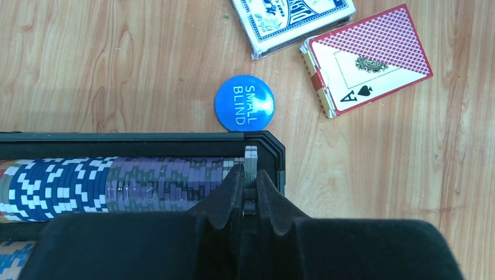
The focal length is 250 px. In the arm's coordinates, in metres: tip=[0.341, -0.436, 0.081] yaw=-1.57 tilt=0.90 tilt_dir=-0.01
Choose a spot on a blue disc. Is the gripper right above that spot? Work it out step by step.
Blue disc: at (244, 100)
Spot straight below the gripper: (250, 166)
Gap right in the image ~ -0.006 m
Gap up in the image ~ 0.055 m
Image right, in the arm's axes = (cos(yaw), sin(yaw)) = (cos(-1.57), sin(-1.57)) = (0.001, -1.000)
Image up, in the arm's axes = (-sin(yaw), cos(yaw)) = (1.000, 0.001)
Move = gap right * image right + gap up * image up = -0.006 * (0.001, -1.000) + 0.055 * (1.000, 0.001) = (0.055, 0.006) m
Goal = tip + move = (0.341, -0.436) + (0.055, 0.006) = (0.396, -0.430) m
Distance to move = sqrt(0.055**2 + 0.006**2) = 0.055 m
Lined up (within 0.02 m)? 0.055 >= 0.02, so no
